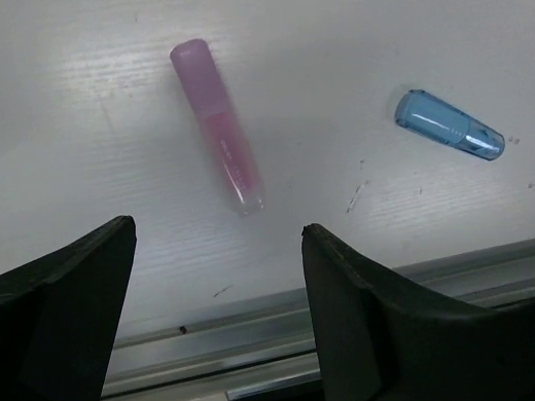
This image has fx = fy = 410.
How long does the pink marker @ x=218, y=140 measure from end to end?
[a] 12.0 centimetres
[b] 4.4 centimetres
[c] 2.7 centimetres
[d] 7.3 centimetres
a
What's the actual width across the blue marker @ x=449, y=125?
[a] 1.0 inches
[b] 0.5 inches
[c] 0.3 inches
a
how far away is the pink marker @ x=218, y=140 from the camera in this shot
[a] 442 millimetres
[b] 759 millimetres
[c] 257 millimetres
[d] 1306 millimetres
c
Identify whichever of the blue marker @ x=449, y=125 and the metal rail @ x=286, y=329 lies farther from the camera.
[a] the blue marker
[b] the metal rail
b
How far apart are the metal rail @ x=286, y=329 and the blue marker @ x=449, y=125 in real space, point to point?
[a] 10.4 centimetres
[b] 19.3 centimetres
b
